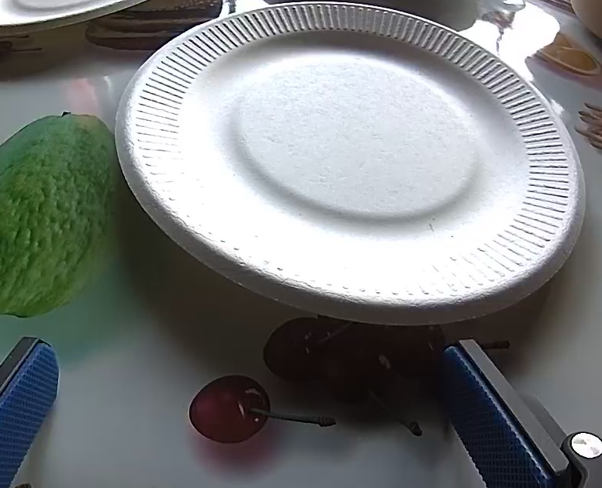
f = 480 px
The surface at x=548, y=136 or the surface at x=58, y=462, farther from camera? surface at x=548, y=136
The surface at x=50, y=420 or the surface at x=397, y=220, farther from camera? surface at x=397, y=220
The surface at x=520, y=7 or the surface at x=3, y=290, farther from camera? surface at x=520, y=7
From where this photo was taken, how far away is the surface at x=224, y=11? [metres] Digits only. 0.227
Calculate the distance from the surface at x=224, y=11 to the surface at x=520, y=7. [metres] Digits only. 0.206
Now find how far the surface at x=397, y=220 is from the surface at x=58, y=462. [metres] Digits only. 0.119
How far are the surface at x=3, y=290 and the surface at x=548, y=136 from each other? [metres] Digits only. 0.201
